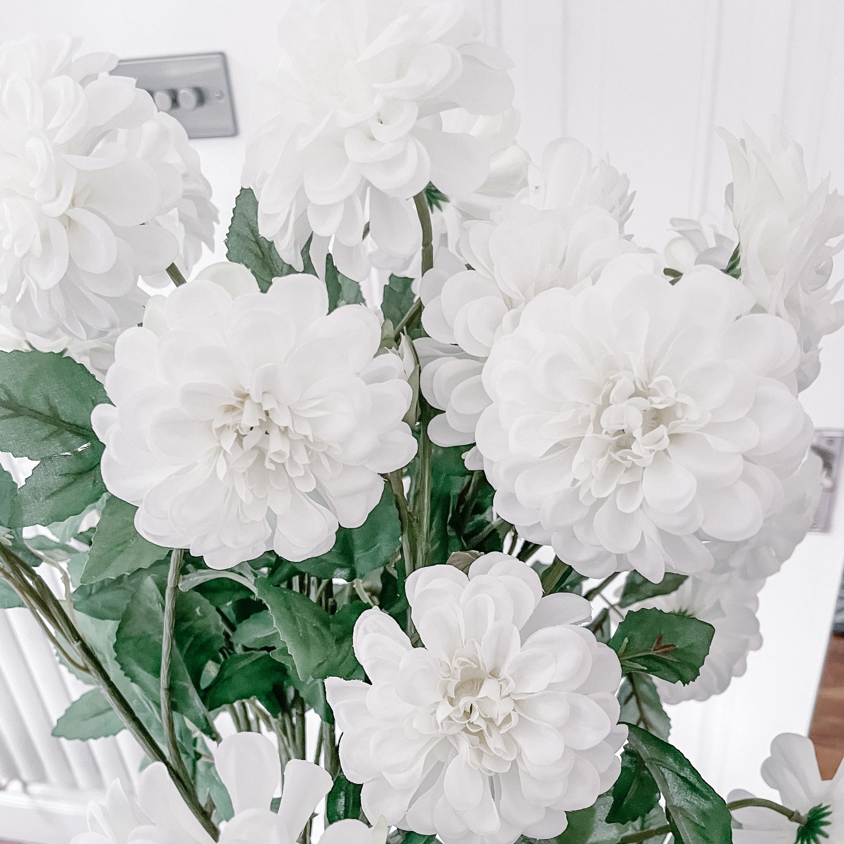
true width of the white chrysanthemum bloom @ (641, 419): 4 inches
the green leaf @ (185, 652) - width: 2 inches
